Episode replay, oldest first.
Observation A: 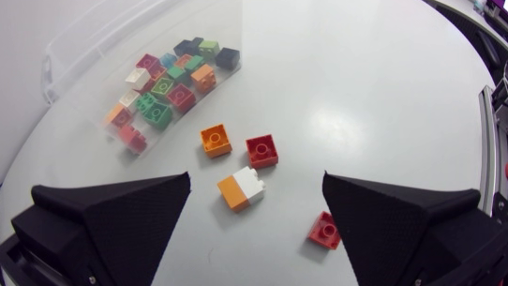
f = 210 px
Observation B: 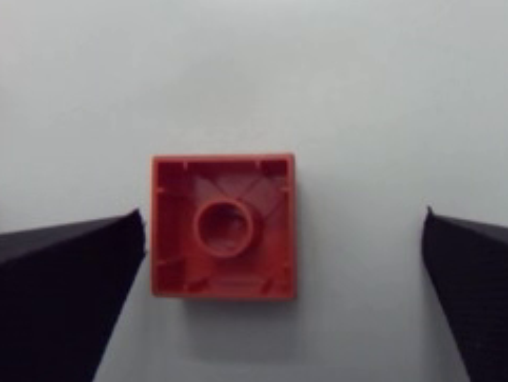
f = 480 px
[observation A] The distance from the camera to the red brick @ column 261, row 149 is 25 cm.
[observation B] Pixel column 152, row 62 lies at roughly 13 cm from the camera.
